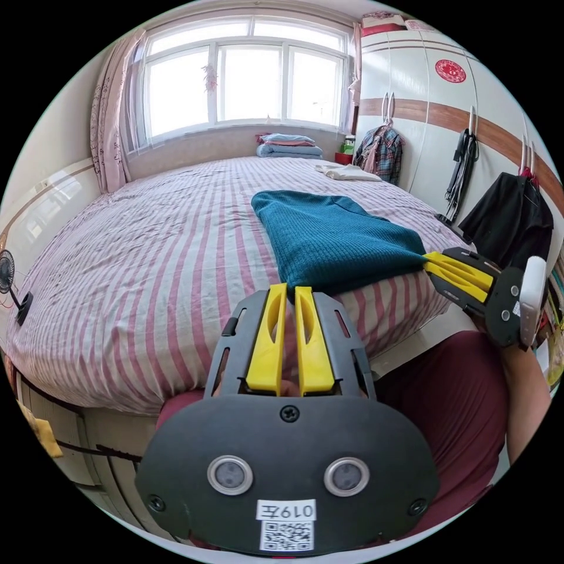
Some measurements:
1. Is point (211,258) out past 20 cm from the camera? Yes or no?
Yes.
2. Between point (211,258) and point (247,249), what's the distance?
8.7 cm.
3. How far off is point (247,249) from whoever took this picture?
38.9 cm.
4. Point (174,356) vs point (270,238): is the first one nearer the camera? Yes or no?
Yes.
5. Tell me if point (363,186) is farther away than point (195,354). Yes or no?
Yes.
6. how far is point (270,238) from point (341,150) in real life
358.5 cm.
